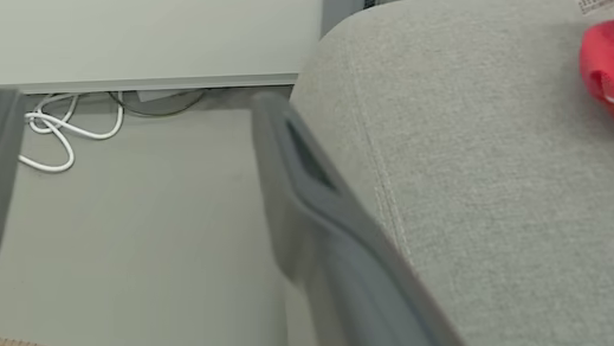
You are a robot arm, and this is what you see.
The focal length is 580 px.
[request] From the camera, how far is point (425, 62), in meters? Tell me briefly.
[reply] The range from the camera to point (425, 62) is 0.413 meters.
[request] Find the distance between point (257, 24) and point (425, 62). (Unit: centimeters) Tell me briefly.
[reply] The straight-line distance between point (257, 24) and point (425, 62) is 42.5 centimeters.
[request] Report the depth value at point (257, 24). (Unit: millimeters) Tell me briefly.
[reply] The depth of point (257, 24) is 793 millimeters.
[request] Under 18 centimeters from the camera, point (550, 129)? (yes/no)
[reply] No.
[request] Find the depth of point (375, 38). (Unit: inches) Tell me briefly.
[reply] Seen from the camera, point (375, 38) lies at a depth of 17.8 inches.
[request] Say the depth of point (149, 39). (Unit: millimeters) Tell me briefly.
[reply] In camera coordinates, point (149, 39) has a depth of 783 millimeters.
